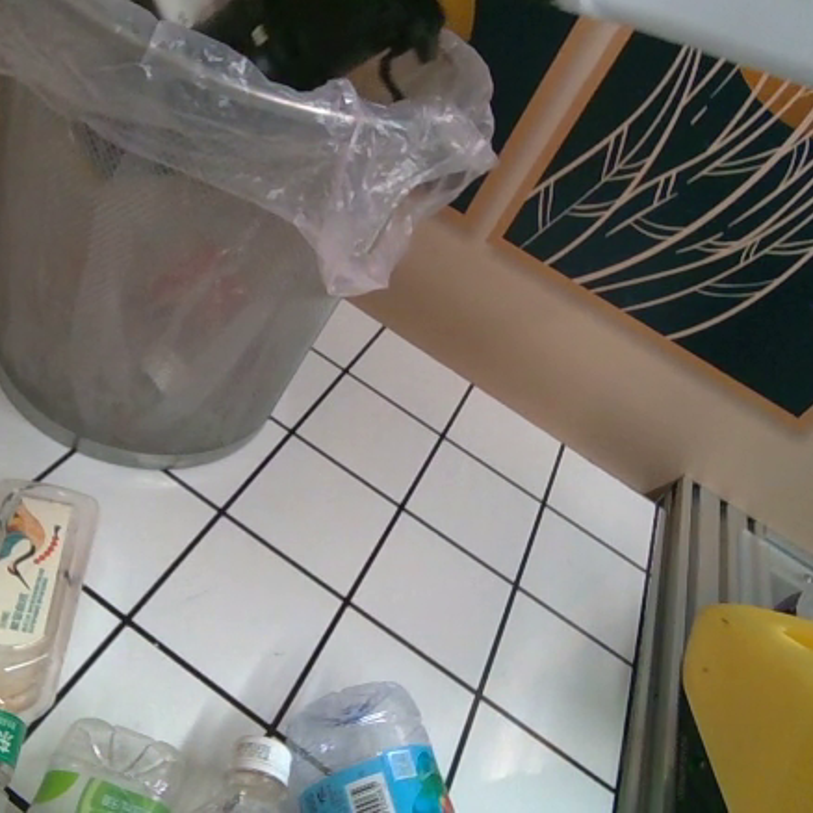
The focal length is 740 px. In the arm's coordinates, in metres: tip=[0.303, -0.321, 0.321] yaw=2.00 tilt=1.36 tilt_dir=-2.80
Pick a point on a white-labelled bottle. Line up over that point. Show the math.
White-labelled bottle: pixel (32, 572)
Where the gripper would land: below the image
Gap right in the image ≈ -0.054 m
Gap up in the image ≈ 0.157 m
Image right, in the arm's axes = (cos(yaw), sin(yaw)) = (cos(2.00), sin(2.00)) = (-0.416, 0.909)
Image up, in the arm's axes = (-sin(yaw), cos(yaw)) = (-0.909, -0.416)
Move = gap right × image right + gap up × image up = -0.054 × (-0.416, 0.909) + 0.157 × (-0.909, -0.416) = (-0.120, -0.114) m
Goal = tip + move = (0.303, -0.321) + (-0.120, -0.114) = (0.183, -0.435) m
Length of the move = √((-0.120)² + (-0.114)²) = 0.166 m
Lined up before the move (within 0.02 m)? 0.166 ≥ 0.02, so no
